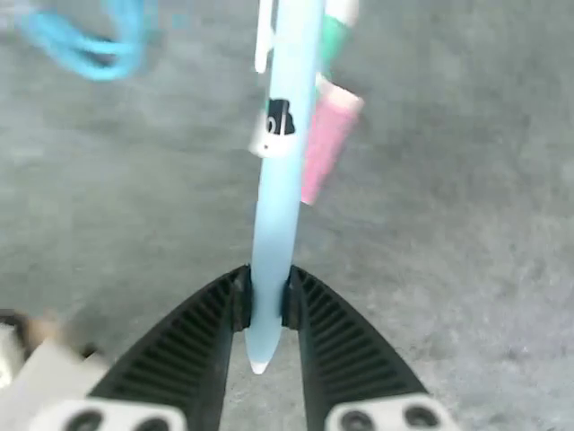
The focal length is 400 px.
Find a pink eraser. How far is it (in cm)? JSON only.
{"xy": [337, 108], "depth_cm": 19.5}
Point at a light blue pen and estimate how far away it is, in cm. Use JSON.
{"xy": [285, 125], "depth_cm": 11.2}
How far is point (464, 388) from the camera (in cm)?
28.2
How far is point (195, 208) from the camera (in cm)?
21.6
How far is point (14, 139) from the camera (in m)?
0.197
